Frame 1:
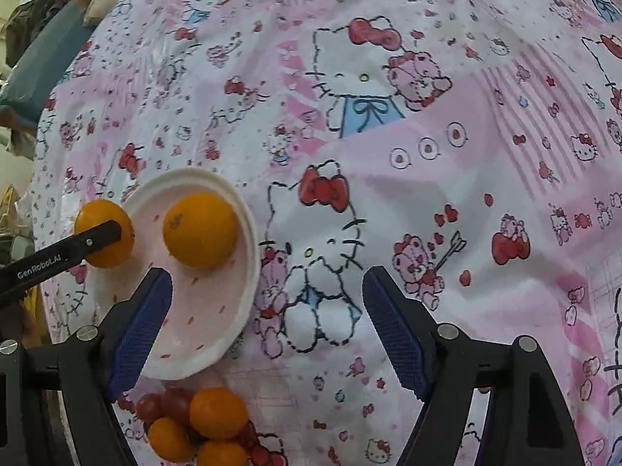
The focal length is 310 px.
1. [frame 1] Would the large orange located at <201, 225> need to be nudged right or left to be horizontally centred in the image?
Right.
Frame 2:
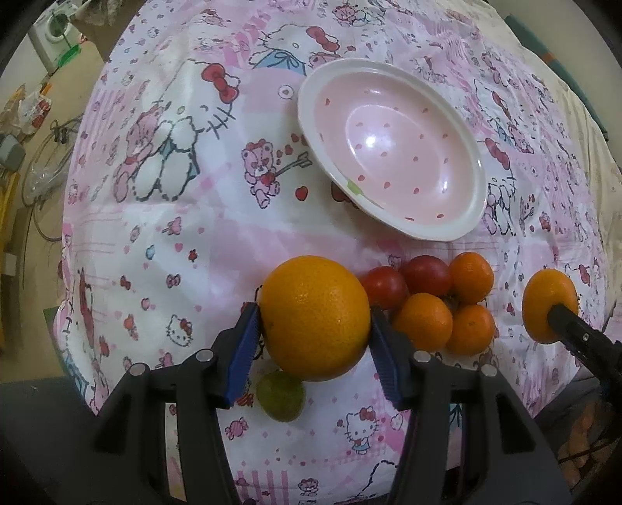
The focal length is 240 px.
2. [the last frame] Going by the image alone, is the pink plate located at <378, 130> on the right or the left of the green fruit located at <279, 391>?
Right.
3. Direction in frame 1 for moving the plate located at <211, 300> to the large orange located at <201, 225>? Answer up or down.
Up.
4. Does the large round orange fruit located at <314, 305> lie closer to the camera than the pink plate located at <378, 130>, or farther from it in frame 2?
Closer.
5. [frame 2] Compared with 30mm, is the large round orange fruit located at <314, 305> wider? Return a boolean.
True
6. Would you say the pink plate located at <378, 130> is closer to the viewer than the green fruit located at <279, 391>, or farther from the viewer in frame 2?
Farther.
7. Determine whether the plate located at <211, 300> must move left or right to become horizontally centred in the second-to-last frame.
Right.
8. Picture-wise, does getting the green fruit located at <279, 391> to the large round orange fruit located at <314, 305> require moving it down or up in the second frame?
Up.
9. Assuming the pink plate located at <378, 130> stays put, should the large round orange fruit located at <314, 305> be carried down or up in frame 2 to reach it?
Up.
